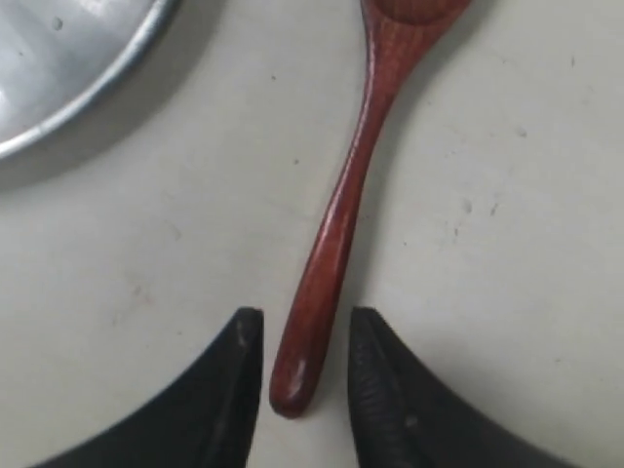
Operator: Give me the depth of pixel (x=396, y=121). Give it in cm. A rough figure will do.
Robot: It's about 17 centimetres away.
Operator: Determine the distance from pixel (x=251, y=281) to pixel (x=543, y=98). Give it in cm. A rough figure will do.
Robot: About 12 centimetres.
Operator: How far does pixel (x=285, y=428) lie from the point of view of this shot, in cm? A rough figure will do.
Robot: The depth is 15 centimetres.
Operator: Which one is closer to the lens, pixel (x=485, y=90) or pixel (x=302, y=389), in this image?
Robot: It looks like pixel (x=302, y=389) is nearer.
Operator: Find the distance between pixel (x=603, y=213) and the camera. Give it in cm. A rough figure will do.
Robot: Maybe 16 centimetres.
Operator: Where along the depth axis is pixel (x=543, y=98), counting from the camera, in cm? A rough figure will do.
Robot: Somewhere near 17 centimetres.
